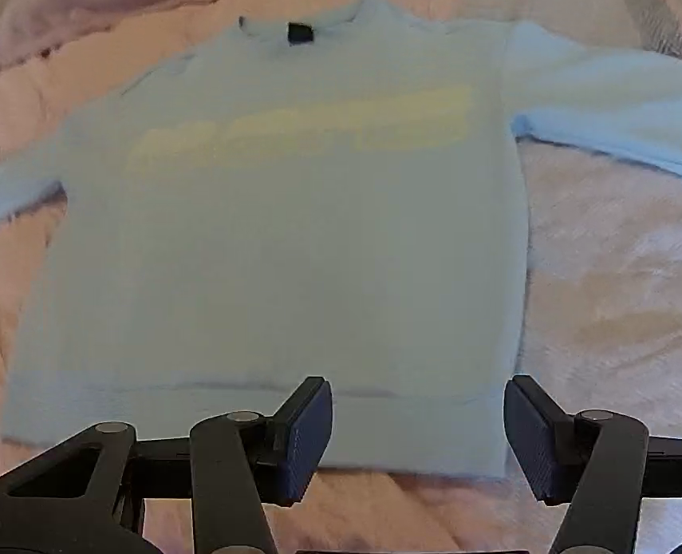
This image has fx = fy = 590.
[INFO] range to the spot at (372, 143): 0.54m
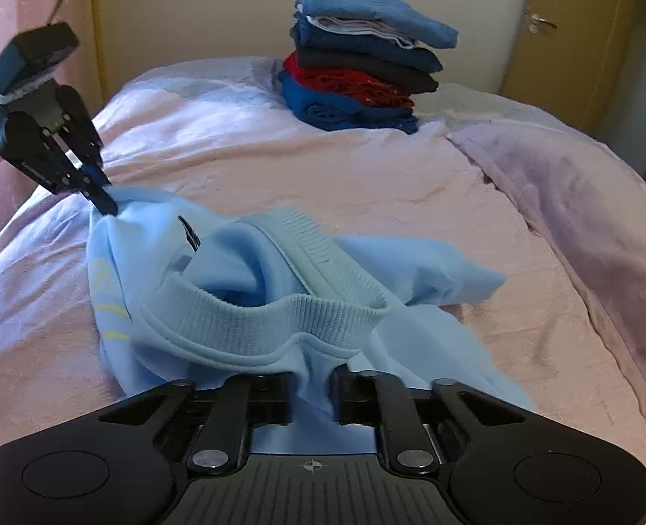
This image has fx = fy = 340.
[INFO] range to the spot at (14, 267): 0.26m
